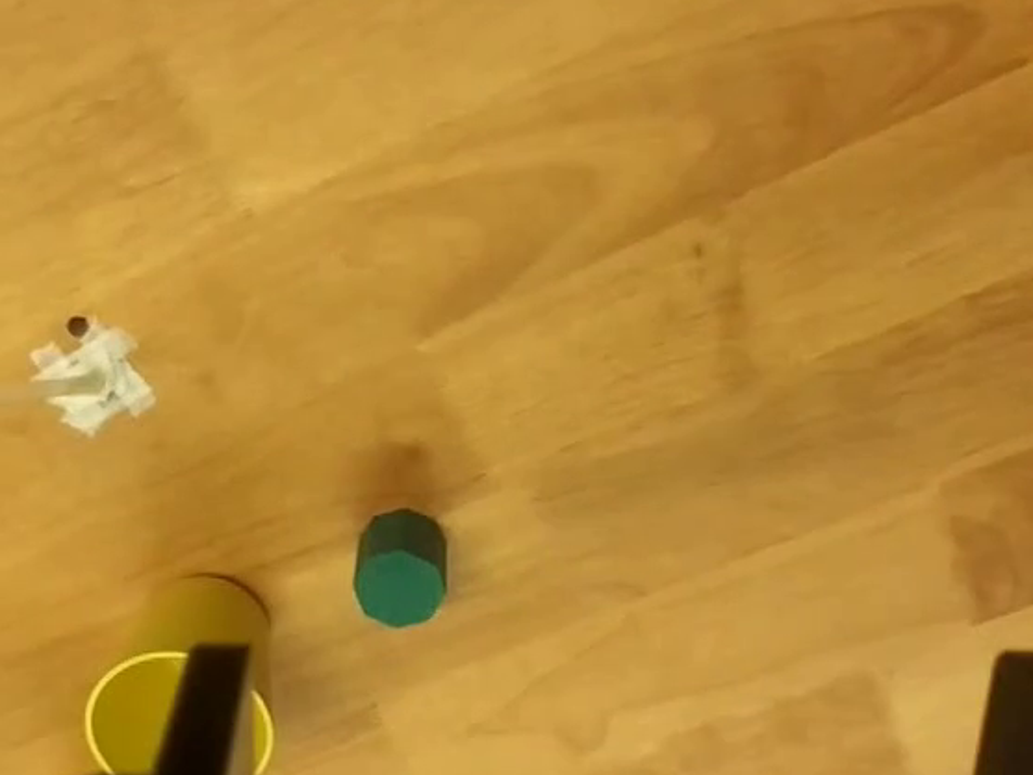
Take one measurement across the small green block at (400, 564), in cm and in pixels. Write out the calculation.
Real span ≈ 5.0 cm
Edge pixels: (400, 510), (400, 625)
Apparent span = 625 - 510 = 115 px
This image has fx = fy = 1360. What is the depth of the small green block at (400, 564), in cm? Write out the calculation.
Depth = focal length * real span / apparent span = 1360 * 5.0 / 115 = 59.1 cm
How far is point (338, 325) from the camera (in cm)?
55.9
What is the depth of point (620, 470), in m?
0.58
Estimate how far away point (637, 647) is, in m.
0.62
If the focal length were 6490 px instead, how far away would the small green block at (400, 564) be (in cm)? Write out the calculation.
Depth = focal length * real span / apparent span = 6490 * 5.0 / 115 = 282.2 cm
